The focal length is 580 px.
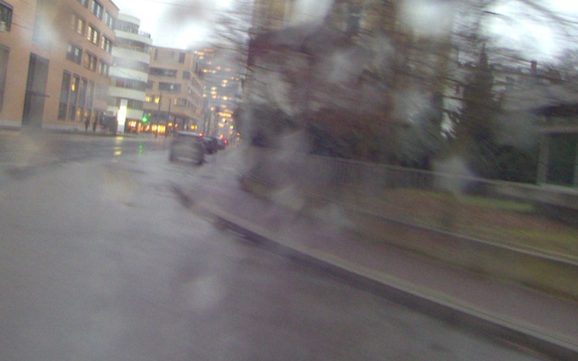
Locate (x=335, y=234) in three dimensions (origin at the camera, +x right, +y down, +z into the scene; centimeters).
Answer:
(76, 88, 1021)

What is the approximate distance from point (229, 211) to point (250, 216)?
484mm

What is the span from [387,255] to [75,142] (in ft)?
93.7

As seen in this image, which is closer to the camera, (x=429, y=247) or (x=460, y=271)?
(x=460, y=271)

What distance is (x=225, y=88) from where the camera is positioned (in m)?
16.5

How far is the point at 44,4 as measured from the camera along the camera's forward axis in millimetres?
58358

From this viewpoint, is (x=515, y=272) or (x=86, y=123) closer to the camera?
(x=515, y=272)

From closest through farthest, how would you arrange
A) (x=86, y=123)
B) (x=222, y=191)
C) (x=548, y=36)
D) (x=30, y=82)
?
(x=548, y=36) < (x=222, y=191) < (x=30, y=82) < (x=86, y=123)

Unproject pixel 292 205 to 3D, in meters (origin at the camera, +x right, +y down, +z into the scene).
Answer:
(0.04, 0.53, 12.95)

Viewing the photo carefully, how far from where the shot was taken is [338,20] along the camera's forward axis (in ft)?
38.2

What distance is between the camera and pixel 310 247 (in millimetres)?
8937

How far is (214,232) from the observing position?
9.54m

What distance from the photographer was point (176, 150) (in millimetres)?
30257

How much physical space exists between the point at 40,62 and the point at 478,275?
195 ft

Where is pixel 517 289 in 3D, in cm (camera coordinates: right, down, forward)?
(284, 130, 800)

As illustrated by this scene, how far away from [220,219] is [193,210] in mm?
1069

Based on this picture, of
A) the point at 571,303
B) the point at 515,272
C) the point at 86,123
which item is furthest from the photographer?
the point at 86,123

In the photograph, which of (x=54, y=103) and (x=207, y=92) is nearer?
(x=207, y=92)

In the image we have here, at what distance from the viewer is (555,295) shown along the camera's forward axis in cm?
788

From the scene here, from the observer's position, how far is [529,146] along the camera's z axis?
36.7 metres

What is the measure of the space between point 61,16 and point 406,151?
43740 mm

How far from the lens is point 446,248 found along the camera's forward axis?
9273mm

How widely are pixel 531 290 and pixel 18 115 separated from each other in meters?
53.2
